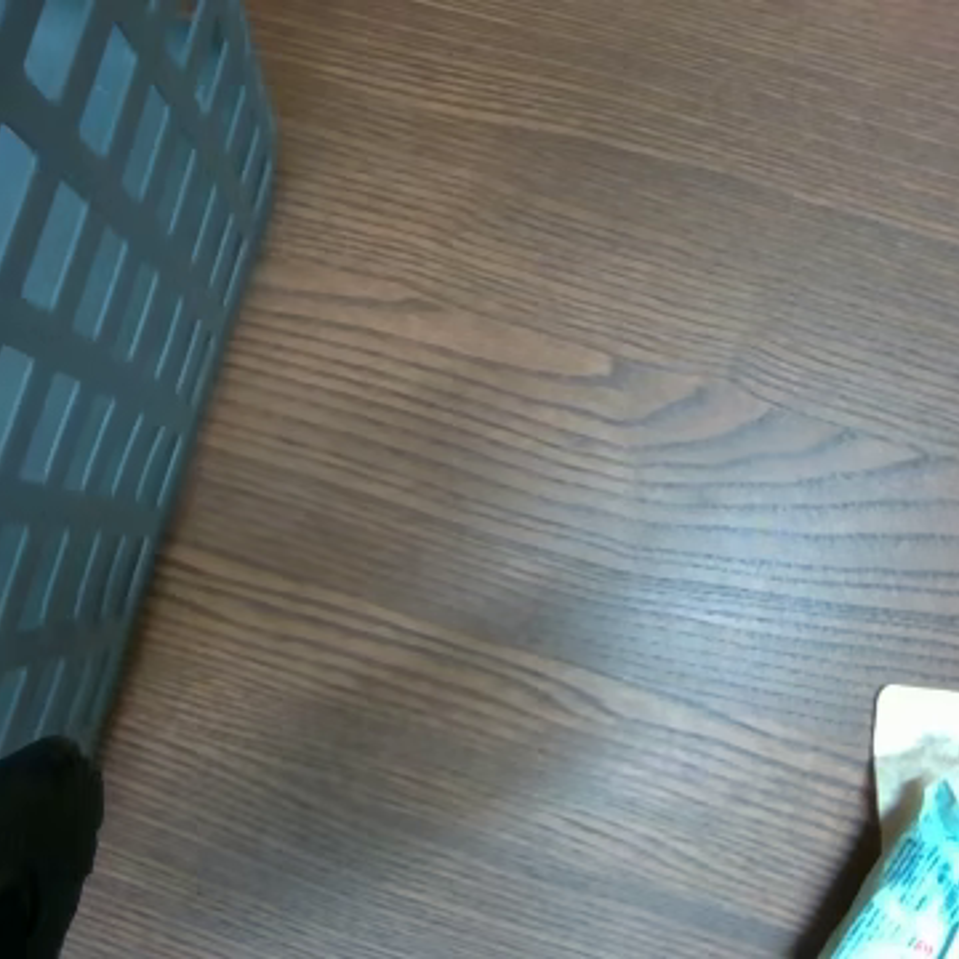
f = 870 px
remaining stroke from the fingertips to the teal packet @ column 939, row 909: 13.1 cm
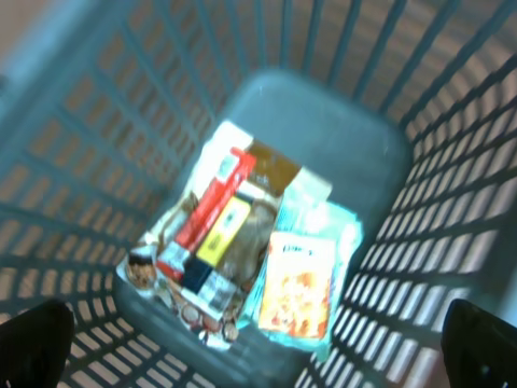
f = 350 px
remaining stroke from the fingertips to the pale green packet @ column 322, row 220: 18.8 cm
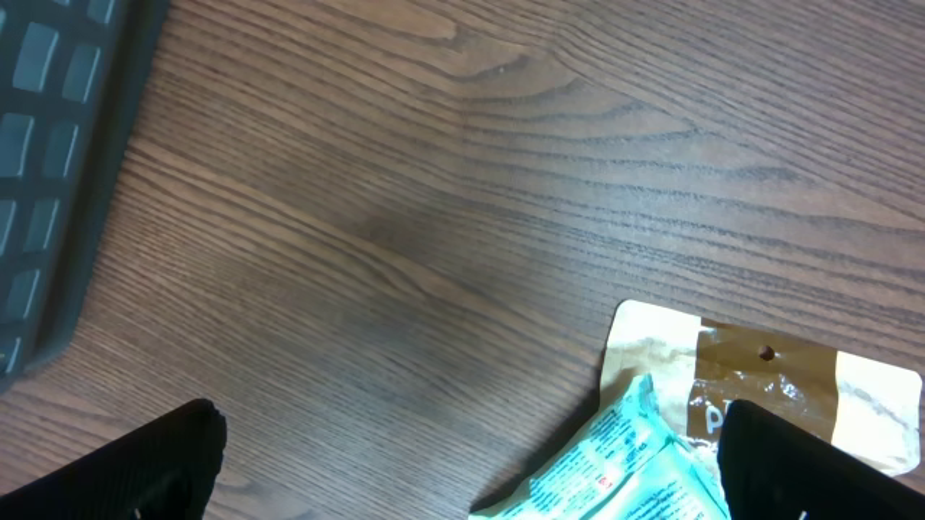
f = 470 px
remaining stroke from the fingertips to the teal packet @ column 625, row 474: 8.5 cm
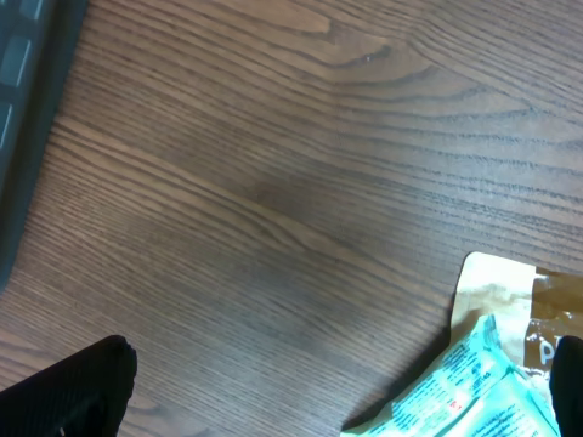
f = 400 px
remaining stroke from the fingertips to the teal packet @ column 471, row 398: 8.5 cm
